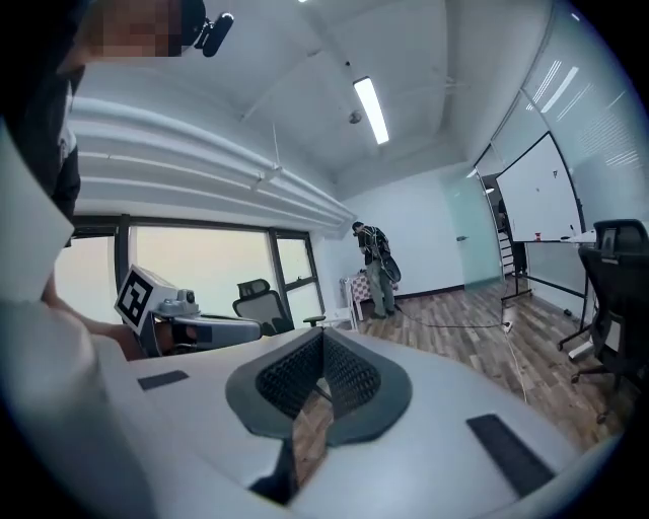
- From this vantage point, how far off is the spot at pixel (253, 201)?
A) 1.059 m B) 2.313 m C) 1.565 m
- C) 1.565 m
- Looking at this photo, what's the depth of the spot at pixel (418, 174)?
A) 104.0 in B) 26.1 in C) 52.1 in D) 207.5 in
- A) 104.0 in
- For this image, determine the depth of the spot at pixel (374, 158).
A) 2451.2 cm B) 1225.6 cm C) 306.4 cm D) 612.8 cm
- C) 306.4 cm
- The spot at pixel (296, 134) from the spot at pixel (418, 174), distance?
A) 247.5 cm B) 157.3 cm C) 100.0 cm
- A) 247.5 cm
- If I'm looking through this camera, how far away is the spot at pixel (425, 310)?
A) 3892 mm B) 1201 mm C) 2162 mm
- C) 2162 mm
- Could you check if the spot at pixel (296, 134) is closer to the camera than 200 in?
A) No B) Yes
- B) Yes
